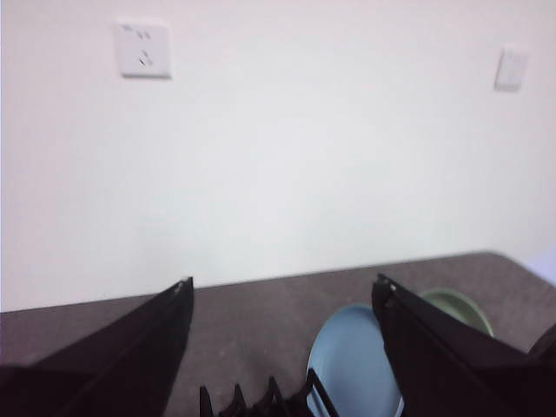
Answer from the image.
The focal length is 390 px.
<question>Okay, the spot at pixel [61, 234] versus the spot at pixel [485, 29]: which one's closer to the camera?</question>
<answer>The spot at pixel [61, 234]</answer>
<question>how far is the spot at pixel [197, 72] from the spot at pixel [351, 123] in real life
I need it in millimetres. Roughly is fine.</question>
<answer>354mm</answer>
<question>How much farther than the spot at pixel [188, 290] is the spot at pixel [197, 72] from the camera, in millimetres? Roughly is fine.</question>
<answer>631mm</answer>
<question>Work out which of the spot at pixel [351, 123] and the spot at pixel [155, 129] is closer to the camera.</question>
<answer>The spot at pixel [155, 129]</answer>
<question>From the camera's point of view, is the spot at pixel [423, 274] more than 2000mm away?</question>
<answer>No</answer>
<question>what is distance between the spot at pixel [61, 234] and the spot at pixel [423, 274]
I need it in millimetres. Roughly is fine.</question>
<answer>859mm</answer>
